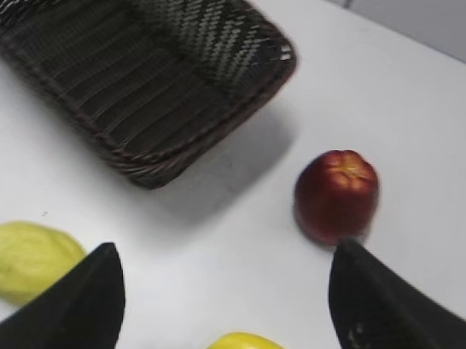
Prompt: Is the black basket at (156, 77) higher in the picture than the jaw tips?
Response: Yes.

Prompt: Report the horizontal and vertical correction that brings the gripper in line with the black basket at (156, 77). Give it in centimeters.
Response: 6.5 centimeters left, 0.4 centimeters up.

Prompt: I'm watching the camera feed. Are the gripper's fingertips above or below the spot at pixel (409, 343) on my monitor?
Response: Above.

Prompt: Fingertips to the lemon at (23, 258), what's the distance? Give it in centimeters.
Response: 21.7 centimeters.

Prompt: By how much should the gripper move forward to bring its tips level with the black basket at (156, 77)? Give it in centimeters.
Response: 31.4 centimeters.

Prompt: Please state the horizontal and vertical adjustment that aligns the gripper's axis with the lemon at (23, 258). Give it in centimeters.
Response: 13.7 centimeters left, 8.8 centimeters down.

